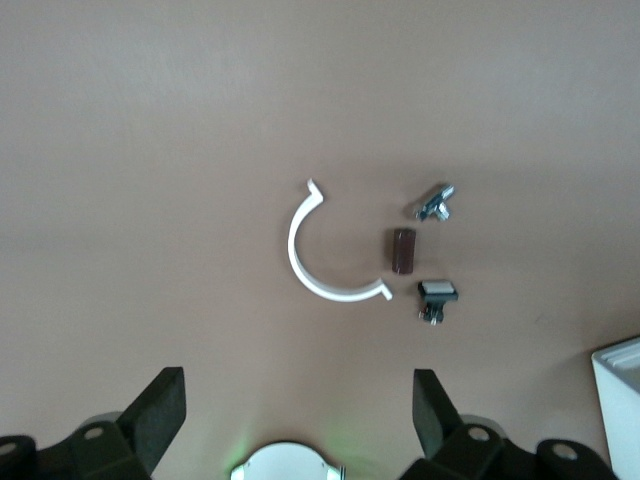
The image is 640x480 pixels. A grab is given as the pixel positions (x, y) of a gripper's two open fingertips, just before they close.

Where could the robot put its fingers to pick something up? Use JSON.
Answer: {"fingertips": [[427, 276], [436, 324]]}

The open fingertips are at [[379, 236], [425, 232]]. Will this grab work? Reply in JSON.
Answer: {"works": true}

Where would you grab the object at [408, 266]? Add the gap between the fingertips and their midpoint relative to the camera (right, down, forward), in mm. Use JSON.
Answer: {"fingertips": [[384, 250], [418, 249]], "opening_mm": 48, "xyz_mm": [110, 8, 545]}

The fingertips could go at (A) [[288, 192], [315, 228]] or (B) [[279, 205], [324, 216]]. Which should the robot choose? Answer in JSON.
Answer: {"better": "A", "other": "off_balance"}

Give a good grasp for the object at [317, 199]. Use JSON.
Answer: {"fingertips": [[294, 277], [312, 265]]}

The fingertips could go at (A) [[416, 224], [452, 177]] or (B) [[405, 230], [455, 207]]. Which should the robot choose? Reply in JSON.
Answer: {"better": "A", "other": "blocked"}

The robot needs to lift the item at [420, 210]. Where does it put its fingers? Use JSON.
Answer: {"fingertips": [[405, 205], [461, 201]]}

